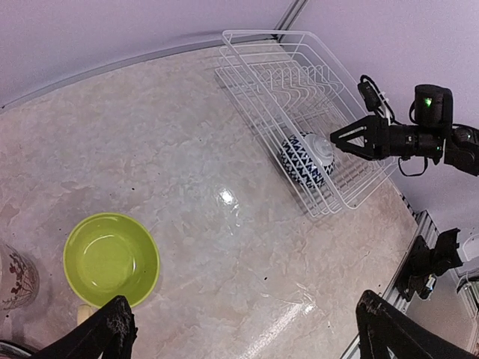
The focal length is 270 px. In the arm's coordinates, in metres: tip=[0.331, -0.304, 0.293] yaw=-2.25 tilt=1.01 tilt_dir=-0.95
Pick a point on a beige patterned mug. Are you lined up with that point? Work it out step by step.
Beige patterned mug: pixel (19, 274)
Spot straight below the gripper: (164, 308)
Gap right in the picture ≈ -0.175 m
Gap up in the picture ≈ 0.009 m
Picture right, in the arm's axes = (cos(yaw), sin(yaw)) = (cos(-2.25), sin(-2.25)) = (-0.628, -0.778)
Picture up, in the arm's axes = (-sin(yaw), cos(yaw)) = (0.778, -0.628)
Move = gap right × picture right + gap up × picture up = -0.175 × (-0.628, -0.778) + 0.009 × (0.778, -0.628) = (0.117, 0.130) m
New position = tip + move = (0.331, -0.304) + (0.117, 0.130) = (0.448, -0.174) m
Distance to move = √(0.117² + 0.130²) = 0.175 m
Lined up (within 0.02 m)? 0.175 ≥ 0.02, so no
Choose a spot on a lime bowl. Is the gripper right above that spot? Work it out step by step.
Lime bowl: pixel (110, 252)
Spot straight below the gripper: (164, 308)
Gap right in the picture ≈ -0.078 m
Gap up in the picture ≈ 0.063 m
Picture right, in the arm's axes = (cos(yaw), sin(yaw)) = (cos(-2.25), sin(-2.25)) = (-0.628, -0.778)
Picture up, in the arm's axes = (-sin(yaw), cos(yaw)) = (0.778, -0.628)
Move = gap right × picture right + gap up × picture up = -0.078 × (-0.628, -0.778) + 0.063 × (0.778, -0.628) = (0.098, 0.021) m
New position = tip + move = (0.331, -0.304) + (0.098, 0.021) = (0.429, -0.283) m
Distance to move = √(0.098² + 0.021²) = 0.100 m
Lined up (within 0.02 m)? 0.100 ≥ 0.02, so no
